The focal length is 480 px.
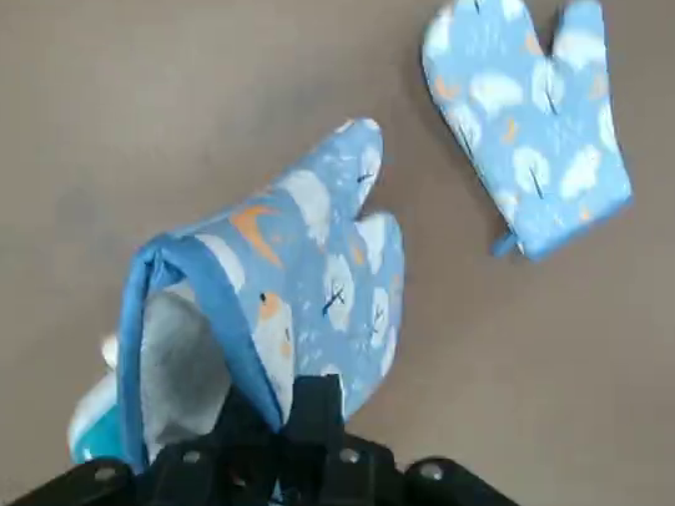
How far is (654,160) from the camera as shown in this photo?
517 millimetres

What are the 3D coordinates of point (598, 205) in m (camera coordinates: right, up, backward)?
(0.267, 0.049, -0.503)

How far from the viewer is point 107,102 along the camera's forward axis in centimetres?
41.1

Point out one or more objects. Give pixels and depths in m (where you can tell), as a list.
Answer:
- mitt (297, 272)
- doll (99, 434): 0.322 m

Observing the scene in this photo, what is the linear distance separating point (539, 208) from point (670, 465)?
17.32 inches

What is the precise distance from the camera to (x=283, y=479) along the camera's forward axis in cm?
11.7

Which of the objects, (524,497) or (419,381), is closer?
(419,381)

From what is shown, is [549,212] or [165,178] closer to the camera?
[165,178]

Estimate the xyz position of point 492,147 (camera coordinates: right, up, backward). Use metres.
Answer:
(0.147, 0.100, -0.463)

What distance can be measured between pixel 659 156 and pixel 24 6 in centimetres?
61.8

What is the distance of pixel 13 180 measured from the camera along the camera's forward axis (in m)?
0.416

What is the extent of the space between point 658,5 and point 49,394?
0.713m

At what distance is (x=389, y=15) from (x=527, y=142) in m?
0.177

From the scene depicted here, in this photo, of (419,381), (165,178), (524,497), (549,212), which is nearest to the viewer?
(165,178)

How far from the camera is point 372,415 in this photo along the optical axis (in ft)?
1.823

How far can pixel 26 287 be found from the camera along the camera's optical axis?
1.464 feet

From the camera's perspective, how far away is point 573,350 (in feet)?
1.886

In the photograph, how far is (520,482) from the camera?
625mm
